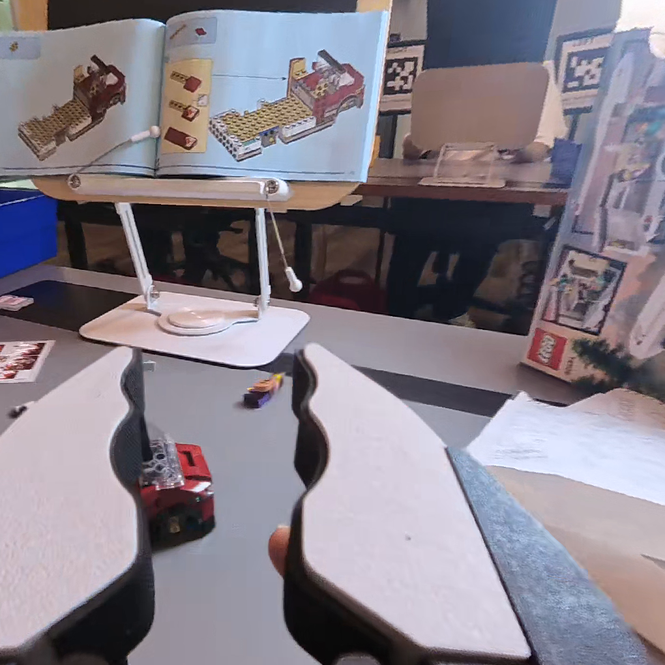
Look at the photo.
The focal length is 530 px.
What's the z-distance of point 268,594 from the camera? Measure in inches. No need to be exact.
10 in
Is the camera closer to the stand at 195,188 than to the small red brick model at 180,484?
No
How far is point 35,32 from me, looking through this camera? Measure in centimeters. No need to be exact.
47 cm
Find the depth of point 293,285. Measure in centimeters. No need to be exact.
56 cm
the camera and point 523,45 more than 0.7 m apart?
Yes
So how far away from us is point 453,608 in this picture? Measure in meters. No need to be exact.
0.07 m
